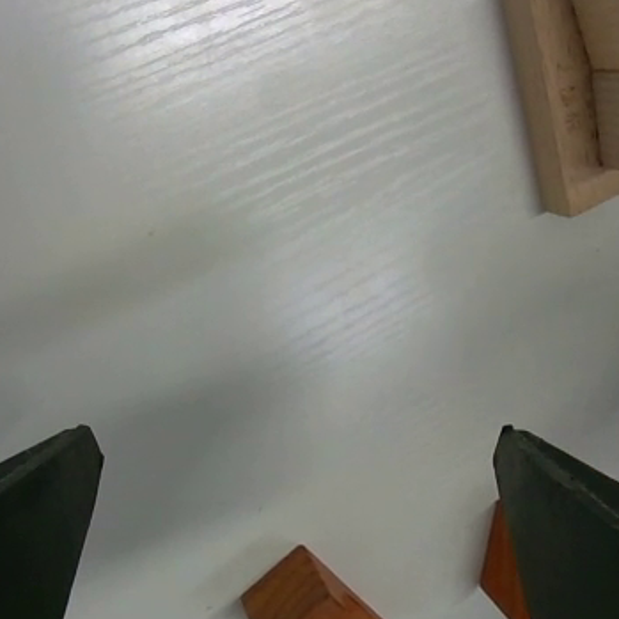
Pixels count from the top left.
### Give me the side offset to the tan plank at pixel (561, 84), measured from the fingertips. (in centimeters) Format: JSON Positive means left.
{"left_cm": -7.8}

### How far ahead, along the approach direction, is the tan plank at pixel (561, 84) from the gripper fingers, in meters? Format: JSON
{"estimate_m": 0.111}

